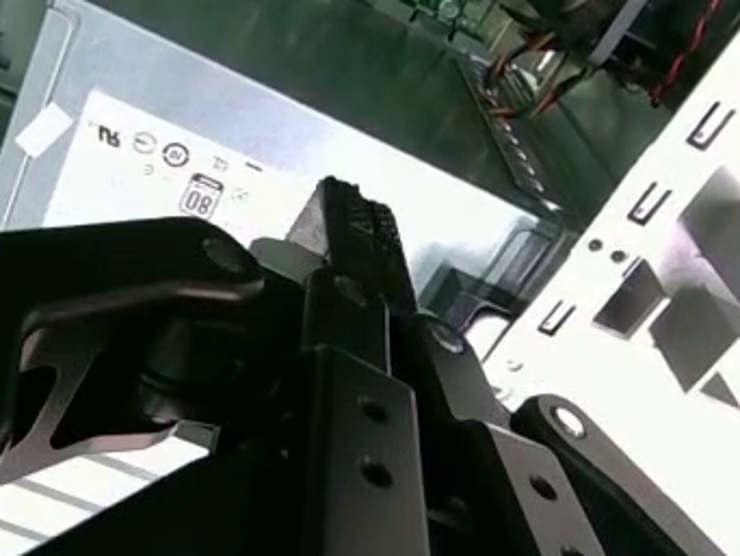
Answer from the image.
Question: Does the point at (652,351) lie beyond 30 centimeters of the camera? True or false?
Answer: true

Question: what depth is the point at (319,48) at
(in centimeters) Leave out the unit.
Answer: 25.7

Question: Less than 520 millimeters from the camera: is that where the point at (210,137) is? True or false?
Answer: true

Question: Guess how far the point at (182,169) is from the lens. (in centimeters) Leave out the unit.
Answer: 21.5

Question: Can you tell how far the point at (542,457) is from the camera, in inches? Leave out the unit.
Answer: 3.9

